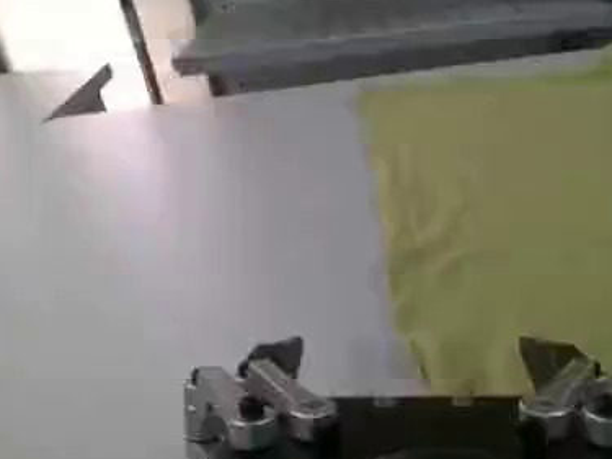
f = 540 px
The spot at pixel (322, 139) is at a depth of four hundred eighty-seven millimetres.
Along the camera's viewing axis, the spot at pixel (446, 177) is three hundred ninety-three millimetres out.
Measured point to point, the spot at pixel (510, 80) and the spot at pixel (552, 257) are three hundred seven millimetres apart.
Comparing the spot at pixel (552, 257) with the spot at pixel (286, 48), the object at greater depth is the spot at pixel (286, 48).
In this image, the depth of the spot at pixel (90, 15) is roughly one thousand six hundred thirty-six millimetres.
